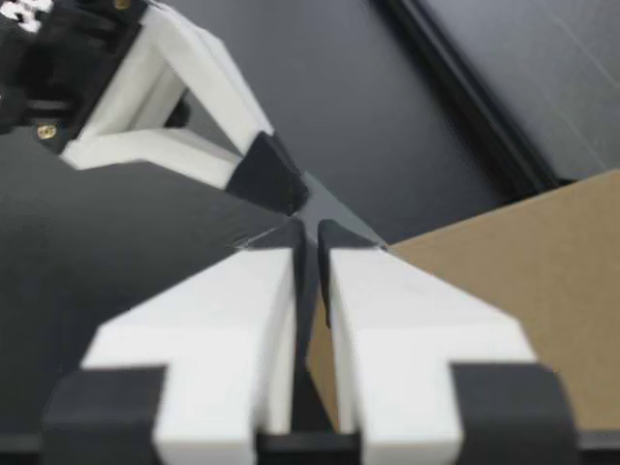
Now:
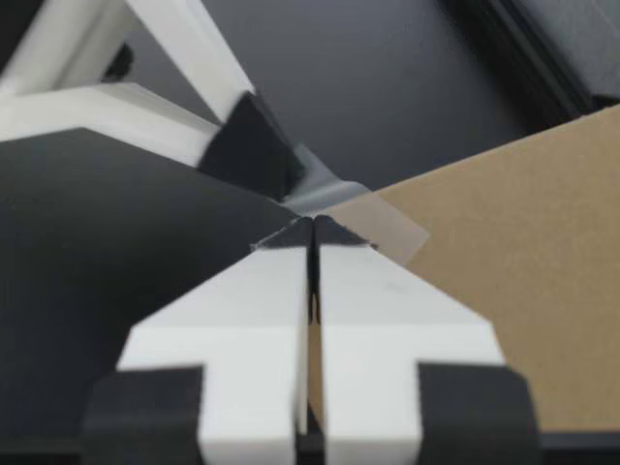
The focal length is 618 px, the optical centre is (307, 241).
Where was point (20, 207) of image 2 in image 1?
[109, 262]
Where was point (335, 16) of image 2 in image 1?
[355, 116]
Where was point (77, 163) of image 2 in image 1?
[154, 229]
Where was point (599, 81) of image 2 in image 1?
[564, 169]
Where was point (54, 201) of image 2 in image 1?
[135, 258]
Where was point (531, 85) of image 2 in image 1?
[512, 170]
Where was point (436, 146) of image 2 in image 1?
[436, 218]
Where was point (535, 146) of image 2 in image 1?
[498, 217]
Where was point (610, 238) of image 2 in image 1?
[551, 280]
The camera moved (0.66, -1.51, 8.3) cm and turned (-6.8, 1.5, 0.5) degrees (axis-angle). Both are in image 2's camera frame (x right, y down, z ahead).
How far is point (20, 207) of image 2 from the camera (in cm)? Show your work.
Match in image 1: (109, 262)
Lens distortion: small
Corrected for the turn = (109, 262) rotated by (6.8, -1.5, -0.5) degrees = (90, 190)
Shift in x = 90 − 20 = 70 px
Pixels from centre = 90 − 307 = -217 px
Depth = (focal length × move right − pixels from centre × move ahead) / shift = (618 × 0.66 − (-217) × 8.3) / 70 = (407.88 − (-1801.1)) / 70 = 2208.98 / 70 = 31.6 cm
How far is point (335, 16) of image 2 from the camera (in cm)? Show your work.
Match in image 1: (355, 116)
Lens distortion: small
Corrected for the turn = (355, 116) rotated by (6.8, -1.5, -0.5) degrees = (339, 37)
Shift in y = 37 − 16 = 21 px
Pixels from centre = 37 − 241 = -204 px
Depth = (focal length × move down − pixels from centre × move ahead) / shift = (618 × (-1.51) − (-204) × 8.3) / 21 = (-933.18 − (-1693.2)) / 21 = 760.02 / 21 = 36.2 cm
